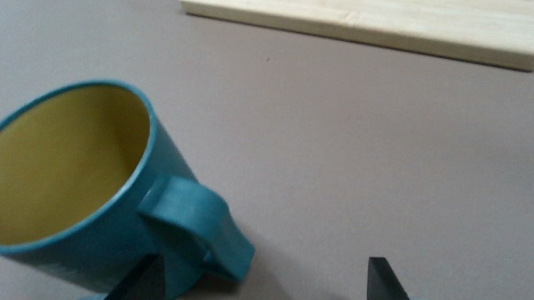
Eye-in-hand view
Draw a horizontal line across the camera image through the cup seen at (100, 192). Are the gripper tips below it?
yes

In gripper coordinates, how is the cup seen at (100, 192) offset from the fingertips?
10.1 cm left, 3.1 cm up, 4.2 cm forward

